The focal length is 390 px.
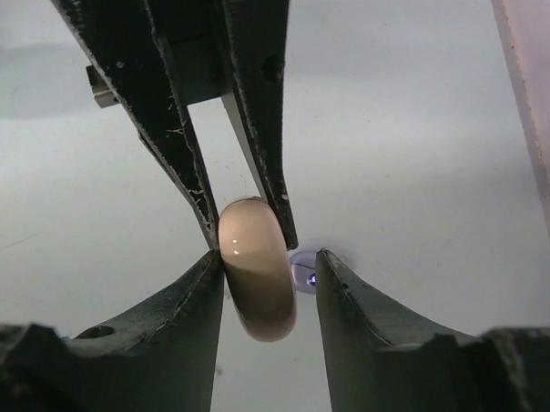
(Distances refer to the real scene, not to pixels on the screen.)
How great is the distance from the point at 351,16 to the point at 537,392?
0.589m

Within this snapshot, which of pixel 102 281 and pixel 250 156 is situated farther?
pixel 102 281

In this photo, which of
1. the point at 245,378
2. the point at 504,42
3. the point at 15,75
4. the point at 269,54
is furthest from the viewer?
the point at 504,42

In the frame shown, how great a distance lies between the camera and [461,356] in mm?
42

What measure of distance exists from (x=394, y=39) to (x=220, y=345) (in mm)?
462

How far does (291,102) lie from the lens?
1.658 feet

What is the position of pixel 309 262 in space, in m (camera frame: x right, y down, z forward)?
(0.039, 0.064, 0.445)

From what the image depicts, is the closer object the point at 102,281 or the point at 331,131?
the point at 102,281

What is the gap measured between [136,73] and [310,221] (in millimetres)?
378

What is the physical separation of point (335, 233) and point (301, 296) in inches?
3.42

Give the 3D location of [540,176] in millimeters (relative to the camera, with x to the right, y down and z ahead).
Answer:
(364, -40, 537)

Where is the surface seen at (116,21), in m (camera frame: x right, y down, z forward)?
(-0.041, -0.048, 0.101)

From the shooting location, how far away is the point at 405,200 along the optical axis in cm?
49.9

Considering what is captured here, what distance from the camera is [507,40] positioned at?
57.4 centimetres

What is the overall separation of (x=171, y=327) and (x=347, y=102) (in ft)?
1.584

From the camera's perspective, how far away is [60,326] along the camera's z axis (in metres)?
0.416

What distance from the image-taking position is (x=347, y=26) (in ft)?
1.770

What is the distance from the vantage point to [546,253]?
512 millimetres

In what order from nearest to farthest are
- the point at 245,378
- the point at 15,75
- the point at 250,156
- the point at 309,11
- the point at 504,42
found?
the point at 250,156 → the point at 245,378 → the point at 15,75 → the point at 309,11 → the point at 504,42

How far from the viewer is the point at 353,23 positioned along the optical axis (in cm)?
54.2

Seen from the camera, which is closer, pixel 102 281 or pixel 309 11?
pixel 102 281

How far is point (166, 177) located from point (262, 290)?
362mm

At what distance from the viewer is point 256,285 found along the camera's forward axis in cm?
12.9
